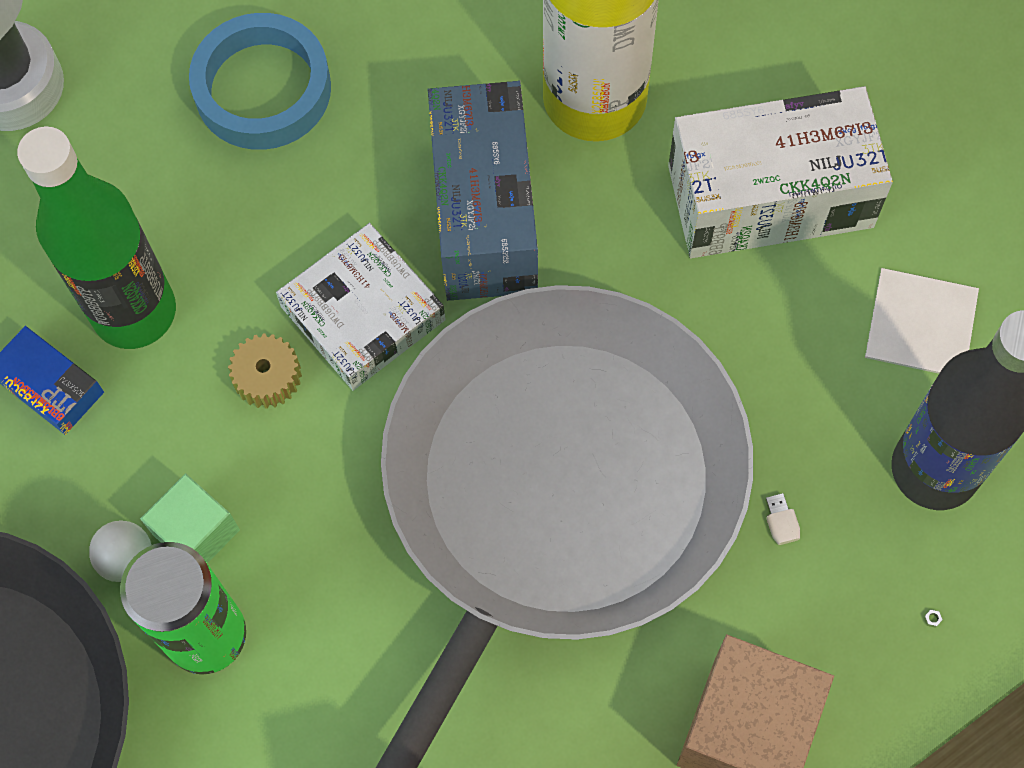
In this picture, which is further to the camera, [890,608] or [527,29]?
[527,29]

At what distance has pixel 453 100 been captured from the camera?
3.851 ft

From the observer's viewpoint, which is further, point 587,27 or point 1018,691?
point 1018,691

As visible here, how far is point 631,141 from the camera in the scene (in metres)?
1.243

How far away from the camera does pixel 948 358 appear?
117.6 centimetres

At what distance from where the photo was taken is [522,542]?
1.134 meters

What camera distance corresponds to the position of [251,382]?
1160mm

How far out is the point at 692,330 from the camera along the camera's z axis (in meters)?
1.190

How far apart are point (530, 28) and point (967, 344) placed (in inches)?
15.44

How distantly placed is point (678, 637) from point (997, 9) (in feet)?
1.748

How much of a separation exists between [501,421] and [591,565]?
4.58 inches

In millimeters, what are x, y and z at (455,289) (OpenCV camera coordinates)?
(-39, -65, 1183)

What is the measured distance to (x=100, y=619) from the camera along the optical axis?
1.084 m

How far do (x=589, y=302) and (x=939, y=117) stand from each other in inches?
11.96

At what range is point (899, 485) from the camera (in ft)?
3.753

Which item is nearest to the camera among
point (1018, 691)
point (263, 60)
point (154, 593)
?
point (154, 593)

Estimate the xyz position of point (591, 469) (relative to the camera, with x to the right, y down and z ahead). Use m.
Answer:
(0.053, 0.057, 1.151)
